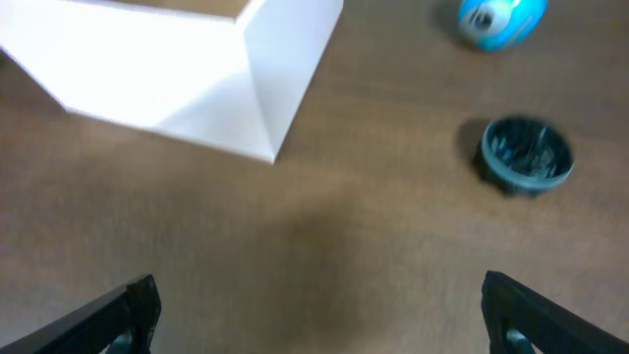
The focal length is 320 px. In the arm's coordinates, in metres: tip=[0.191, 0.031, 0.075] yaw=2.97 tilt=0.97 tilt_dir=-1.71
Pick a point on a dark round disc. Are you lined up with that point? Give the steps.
Dark round disc: at (527, 155)
Where the gripper would land if lowered vertically: (318, 325)
Offset right in the picture ~ 0.126 m
Offset up in the picture ~ 0.091 m
Picture right, in the arm's axes = (cos(yaw), sin(yaw)) = (cos(2.97), sin(2.97)) = (-0.985, 0.171)
Picture up, in the arm's axes = (-sin(yaw), cos(yaw)) = (-0.171, -0.985)
Move = offset right * picture right + offset up * picture up = 0.126 * (-0.985, 0.171) + 0.091 * (-0.171, -0.985) = (-0.140, -0.068) m
New position = tip + move = (0.191, 0.031) + (-0.140, -0.068) = (0.051, -0.037) m
Distance to move = sqrt((-0.140)**2 + (-0.068)**2) = 0.156 m
Lined up (within 0.02 m)? 0.156 >= 0.02, so no
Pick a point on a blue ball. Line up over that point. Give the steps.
Blue ball: at (501, 20)
Where the gripper would land if lowered vertically: (318, 325)
Offset right in the picture ~ 0.136 m
Offset up in the picture ~ 0.200 m
Picture right, in the arm's axes = (cos(yaw), sin(yaw)) = (cos(2.97), sin(2.97)) = (-0.985, 0.171)
Picture up, in the arm's axes = (-sin(yaw), cos(yaw)) = (-0.171, -0.985)
Move = offset right * picture right + offset up * picture up = 0.136 * (-0.985, 0.171) + 0.200 * (-0.171, -0.985) = (-0.168, -0.174) m
New position = tip + move = (0.191, 0.031) + (-0.168, -0.174) = (0.023, -0.143) m
Distance to move = sqrt((-0.168)**2 + (-0.174)**2) = 0.242 m
Lined up before the move (within 0.02 m)? 0.242 >= 0.02, so no
